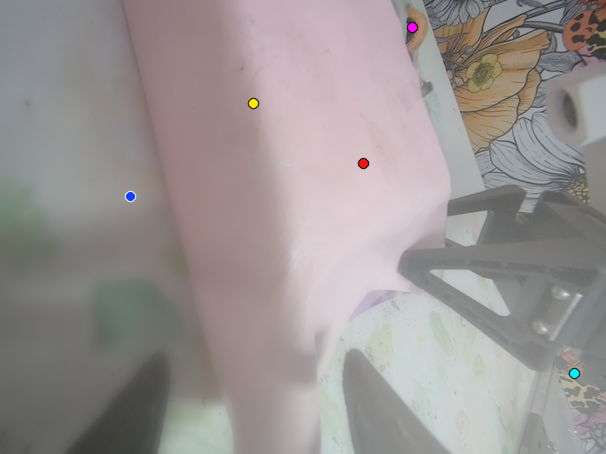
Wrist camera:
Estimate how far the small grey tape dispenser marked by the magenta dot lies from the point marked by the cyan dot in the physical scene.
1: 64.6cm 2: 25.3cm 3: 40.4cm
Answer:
1: 64.6cm
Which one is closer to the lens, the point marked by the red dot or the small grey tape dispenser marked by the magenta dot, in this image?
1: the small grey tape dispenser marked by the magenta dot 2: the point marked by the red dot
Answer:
2: the point marked by the red dot
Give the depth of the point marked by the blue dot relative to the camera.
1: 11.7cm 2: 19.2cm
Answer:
1: 11.7cm
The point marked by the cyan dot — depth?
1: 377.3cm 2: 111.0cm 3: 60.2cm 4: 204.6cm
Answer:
3: 60.2cm
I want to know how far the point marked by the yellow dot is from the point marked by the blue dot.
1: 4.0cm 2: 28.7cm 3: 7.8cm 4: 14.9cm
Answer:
3: 7.8cm
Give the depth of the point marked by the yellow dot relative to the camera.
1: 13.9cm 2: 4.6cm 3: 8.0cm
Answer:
3: 8.0cm
